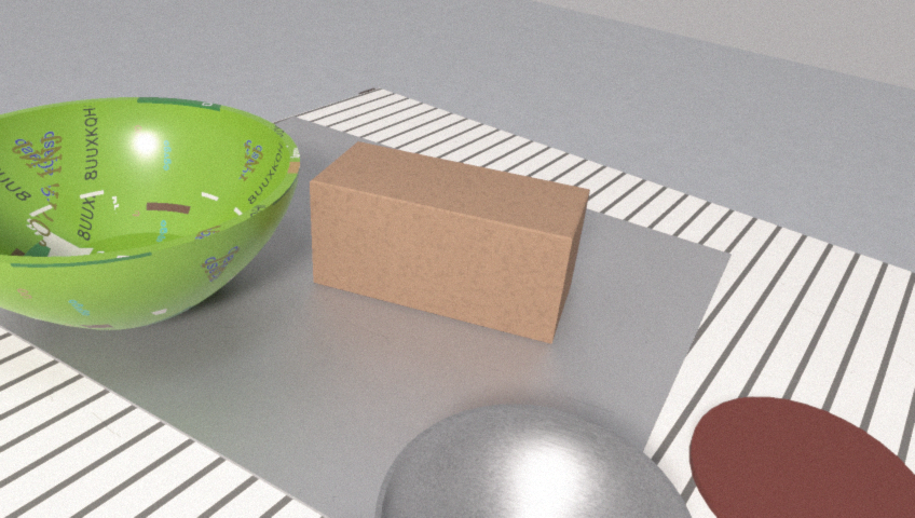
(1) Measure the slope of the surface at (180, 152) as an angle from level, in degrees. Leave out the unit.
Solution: 59
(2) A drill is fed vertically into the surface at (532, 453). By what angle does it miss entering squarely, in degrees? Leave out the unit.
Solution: 55
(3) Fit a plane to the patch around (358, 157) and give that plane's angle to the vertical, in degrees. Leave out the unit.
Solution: 90
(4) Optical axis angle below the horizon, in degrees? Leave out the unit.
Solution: 32
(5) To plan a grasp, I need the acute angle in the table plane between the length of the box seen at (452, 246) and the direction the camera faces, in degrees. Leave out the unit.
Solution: 75
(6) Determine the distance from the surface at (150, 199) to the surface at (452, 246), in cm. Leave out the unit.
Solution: 18
